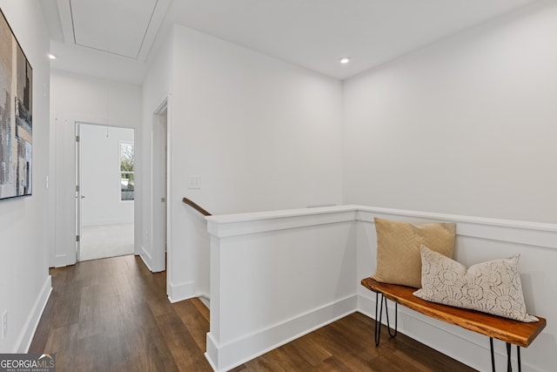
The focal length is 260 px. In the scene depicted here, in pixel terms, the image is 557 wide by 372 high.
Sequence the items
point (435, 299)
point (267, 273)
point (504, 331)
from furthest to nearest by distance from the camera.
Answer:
point (267, 273) > point (435, 299) > point (504, 331)

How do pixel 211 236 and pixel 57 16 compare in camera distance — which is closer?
pixel 211 236

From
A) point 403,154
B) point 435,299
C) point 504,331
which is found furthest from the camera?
point 403,154

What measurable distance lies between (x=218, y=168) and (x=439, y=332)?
239 centimetres

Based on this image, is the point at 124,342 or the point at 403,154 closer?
the point at 124,342

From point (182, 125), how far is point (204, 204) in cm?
83

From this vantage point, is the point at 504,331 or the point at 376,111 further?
the point at 376,111

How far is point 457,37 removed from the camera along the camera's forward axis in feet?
8.63

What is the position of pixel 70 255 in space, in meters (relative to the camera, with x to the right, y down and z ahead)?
(-2.99, 1.00, 3.80)

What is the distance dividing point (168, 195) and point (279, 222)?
4.58 ft

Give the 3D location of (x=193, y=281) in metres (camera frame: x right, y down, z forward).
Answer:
(-0.89, 1.00, 2.77)

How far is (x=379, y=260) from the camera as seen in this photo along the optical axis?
6.57 ft

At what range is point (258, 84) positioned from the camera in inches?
123

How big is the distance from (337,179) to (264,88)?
5.34 feet

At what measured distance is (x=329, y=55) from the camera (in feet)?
10.3

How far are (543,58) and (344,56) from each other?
1.77m

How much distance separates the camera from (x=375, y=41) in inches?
111

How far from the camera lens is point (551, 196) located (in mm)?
2092

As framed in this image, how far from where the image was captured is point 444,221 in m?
1.93

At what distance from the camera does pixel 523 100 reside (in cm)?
224

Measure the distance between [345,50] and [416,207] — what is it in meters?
1.96

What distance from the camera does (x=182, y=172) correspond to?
2.63 m

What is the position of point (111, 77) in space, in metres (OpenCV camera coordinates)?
(-2.55, -1.65, 4.04)
